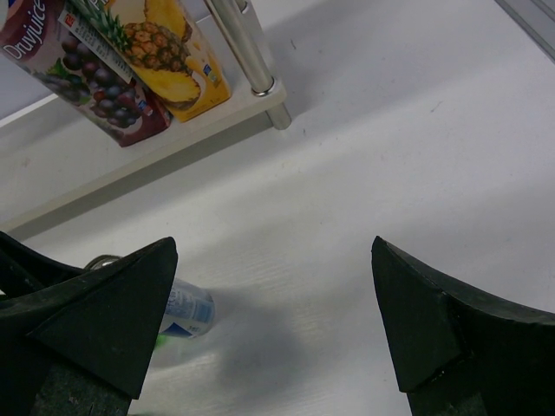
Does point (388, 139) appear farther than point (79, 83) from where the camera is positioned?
Yes

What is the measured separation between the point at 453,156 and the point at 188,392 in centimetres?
35.2

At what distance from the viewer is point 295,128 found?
423 millimetres

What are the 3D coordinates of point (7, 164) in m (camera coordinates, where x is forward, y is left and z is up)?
(0.483, 0.398, 0.060)

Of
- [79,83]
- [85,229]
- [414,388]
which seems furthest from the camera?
[85,229]

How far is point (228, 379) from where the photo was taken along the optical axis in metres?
0.323

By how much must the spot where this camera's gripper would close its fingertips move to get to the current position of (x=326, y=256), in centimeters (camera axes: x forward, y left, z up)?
(19.3, -4.7, -3.2)

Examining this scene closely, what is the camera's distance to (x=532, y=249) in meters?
0.286

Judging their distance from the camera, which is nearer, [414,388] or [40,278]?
[414,388]

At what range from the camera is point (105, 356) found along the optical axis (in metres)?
0.092

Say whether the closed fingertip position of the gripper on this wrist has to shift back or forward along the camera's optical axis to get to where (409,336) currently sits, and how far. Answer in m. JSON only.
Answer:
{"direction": "back", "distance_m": 0.046}

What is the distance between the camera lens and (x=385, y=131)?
381mm

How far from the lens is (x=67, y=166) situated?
1.424 feet

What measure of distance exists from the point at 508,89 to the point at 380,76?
0.138 meters

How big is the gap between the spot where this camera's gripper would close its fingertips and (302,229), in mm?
216

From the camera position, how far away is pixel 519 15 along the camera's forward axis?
15.42 inches

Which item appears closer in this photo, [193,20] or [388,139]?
[193,20]

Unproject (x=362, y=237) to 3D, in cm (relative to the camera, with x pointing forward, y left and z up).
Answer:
(33.9, -7.7, -3.1)

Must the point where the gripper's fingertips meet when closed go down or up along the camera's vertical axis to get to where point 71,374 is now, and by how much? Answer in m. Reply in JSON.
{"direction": "down", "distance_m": 0.020}

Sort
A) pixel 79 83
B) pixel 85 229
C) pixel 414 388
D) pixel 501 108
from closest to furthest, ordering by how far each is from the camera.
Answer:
pixel 414 388 < pixel 79 83 < pixel 501 108 < pixel 85 229

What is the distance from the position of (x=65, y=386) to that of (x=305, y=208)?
1.007 ft

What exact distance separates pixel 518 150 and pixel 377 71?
0.184 metres

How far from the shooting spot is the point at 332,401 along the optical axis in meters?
0.287

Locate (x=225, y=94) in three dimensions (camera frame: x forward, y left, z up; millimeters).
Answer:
(382, 66, 126)

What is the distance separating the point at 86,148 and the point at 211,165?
0.535ft

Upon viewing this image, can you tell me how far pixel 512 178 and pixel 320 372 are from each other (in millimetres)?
251

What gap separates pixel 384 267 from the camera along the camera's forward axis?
130 millimetres
